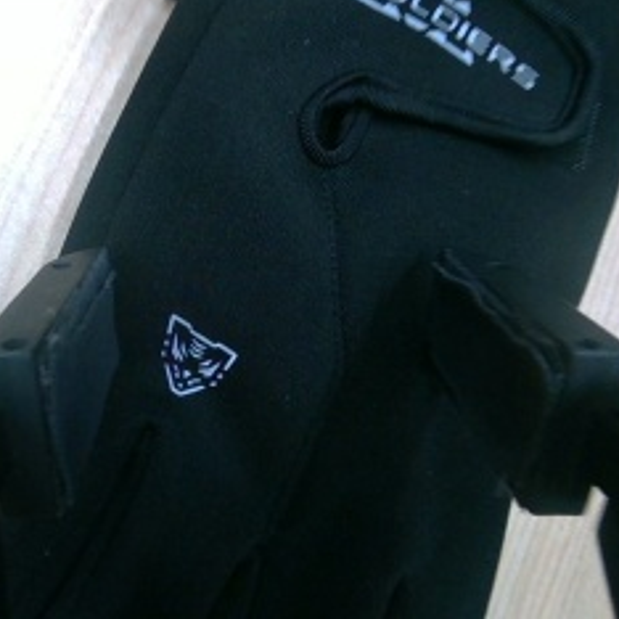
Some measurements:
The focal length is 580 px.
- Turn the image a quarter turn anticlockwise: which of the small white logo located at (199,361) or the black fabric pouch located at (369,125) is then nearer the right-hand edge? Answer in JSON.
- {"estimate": "the small white logo"}
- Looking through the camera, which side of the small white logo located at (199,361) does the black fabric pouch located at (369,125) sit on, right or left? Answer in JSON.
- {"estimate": "right"}
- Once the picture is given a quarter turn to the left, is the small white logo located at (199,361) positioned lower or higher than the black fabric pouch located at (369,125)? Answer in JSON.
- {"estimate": "lower"}
